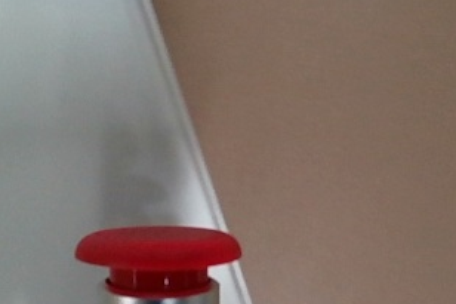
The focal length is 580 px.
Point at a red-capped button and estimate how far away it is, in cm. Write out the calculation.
Pixel: (156, 261)
Endpoints: (95, 264), (237, 258)
Apparent span = sqrt((237 - 95)^2 + (264 - 258)^2) = 142 px
Physical span: about 3.3 cm
Distance from the camera = focal length * physical span / apparent span = 580 * 3.3 / 142 = 13.5 cm
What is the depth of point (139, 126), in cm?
22.0
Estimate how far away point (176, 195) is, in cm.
22.9
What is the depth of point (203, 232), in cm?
14.7
